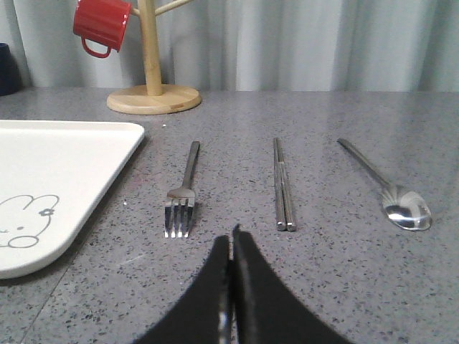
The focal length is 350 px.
- Supposing the image were spun a quarter turn four times, would the spoon at (405, 208) lie to the left or right of the fork at (179, 207)?
- Right
- In which direction, leftward or rightward from the camera, would a sideways sweep of the spoon at (405, 208) bring it into contact with the fork at (179, 207)?
- Leftward
